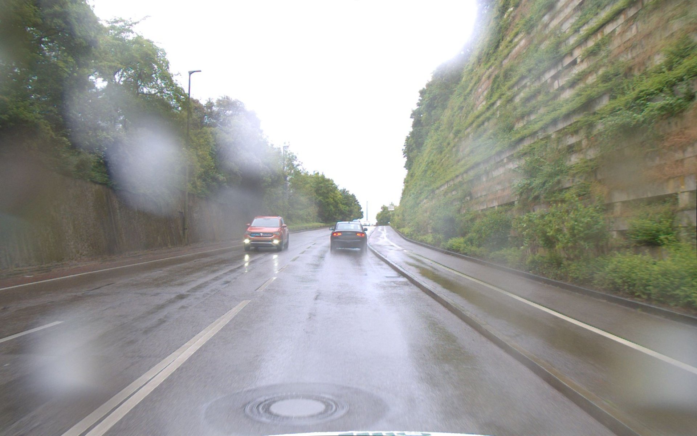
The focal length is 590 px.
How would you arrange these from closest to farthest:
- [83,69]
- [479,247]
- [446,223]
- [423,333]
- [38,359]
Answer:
[38,359] < [423,333] < [83,69] < [479,247] < [446,223]

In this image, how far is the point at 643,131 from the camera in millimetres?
12214

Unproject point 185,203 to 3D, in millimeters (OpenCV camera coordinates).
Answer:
(-8260, -513, 28697)

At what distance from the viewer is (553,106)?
1878 cm

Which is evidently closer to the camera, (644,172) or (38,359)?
(38,359)

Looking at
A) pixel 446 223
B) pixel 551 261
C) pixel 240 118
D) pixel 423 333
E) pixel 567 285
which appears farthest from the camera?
pixel 240 118

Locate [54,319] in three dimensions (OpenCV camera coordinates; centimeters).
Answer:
(-456, 152, 892)

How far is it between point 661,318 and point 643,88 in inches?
229

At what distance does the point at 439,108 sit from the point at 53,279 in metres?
56.0

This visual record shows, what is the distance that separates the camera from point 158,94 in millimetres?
27843

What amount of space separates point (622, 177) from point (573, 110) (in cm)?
383

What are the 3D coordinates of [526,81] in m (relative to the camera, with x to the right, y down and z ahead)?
(6.74, -4.96, 22.95)

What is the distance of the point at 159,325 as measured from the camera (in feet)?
28.1

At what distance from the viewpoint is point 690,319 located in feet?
26.0

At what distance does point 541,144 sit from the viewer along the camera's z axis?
716 inches

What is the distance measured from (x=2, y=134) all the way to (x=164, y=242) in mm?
10472

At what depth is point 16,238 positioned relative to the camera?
588 inches

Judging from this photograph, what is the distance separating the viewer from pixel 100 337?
25.1ft

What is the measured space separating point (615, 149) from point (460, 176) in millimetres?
16938

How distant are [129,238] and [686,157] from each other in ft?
59.5

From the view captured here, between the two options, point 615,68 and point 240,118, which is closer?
point 615,68

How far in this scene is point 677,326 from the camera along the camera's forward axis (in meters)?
7.78

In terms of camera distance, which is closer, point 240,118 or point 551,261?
point 551,261
